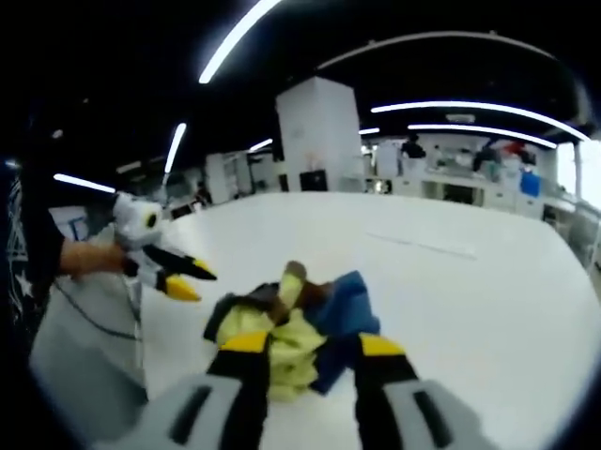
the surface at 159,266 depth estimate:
240 millimeters.
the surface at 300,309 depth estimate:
194 millimeters.
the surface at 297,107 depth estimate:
2701 millimeters.
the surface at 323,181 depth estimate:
2781 millimeters.
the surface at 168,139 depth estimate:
3717 millimeters.
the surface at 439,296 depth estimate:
249 millimeters.
